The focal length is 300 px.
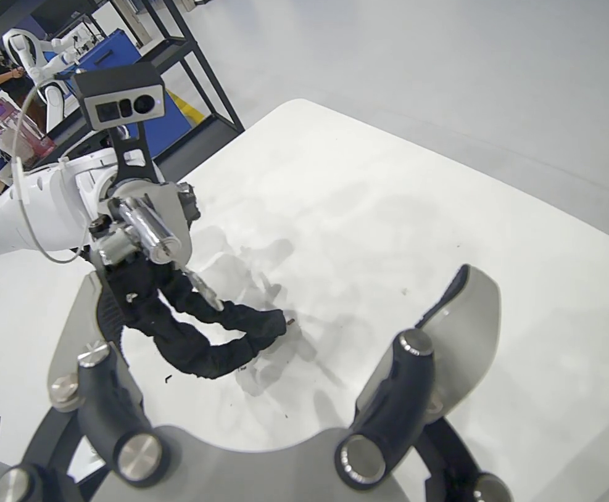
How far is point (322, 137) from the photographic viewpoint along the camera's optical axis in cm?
56.4

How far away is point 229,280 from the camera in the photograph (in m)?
0.44

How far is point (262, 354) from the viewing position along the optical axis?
0.35 meters

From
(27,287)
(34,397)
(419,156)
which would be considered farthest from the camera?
(27,287)

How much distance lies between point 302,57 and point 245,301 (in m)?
2.70

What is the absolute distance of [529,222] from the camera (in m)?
0.35

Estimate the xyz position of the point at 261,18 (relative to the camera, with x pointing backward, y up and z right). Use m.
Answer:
(-3.447, 2.812, -0.512)

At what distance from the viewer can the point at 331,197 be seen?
469mm

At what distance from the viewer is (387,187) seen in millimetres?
444

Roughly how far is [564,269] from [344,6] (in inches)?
136.68

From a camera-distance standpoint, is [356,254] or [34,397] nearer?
[356,254]

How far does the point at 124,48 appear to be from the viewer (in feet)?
5.09

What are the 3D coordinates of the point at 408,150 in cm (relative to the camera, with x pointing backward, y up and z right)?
(-47.1, 15.3, 15.5)

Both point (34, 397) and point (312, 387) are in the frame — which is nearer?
point (312, 387)

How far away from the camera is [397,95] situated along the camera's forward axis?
176.8 cm

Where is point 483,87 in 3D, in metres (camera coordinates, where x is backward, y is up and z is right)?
(-1.558, 0.828, 0.902)

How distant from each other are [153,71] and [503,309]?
38.7cm

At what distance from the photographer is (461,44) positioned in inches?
72.02

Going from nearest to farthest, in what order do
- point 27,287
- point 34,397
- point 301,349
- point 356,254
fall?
point 301,349 < point 356,254 < point 34,397 < point 27,287

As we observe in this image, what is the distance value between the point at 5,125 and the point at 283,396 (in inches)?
49.17

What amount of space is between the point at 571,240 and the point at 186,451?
404 millimetres

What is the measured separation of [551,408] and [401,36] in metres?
2.55
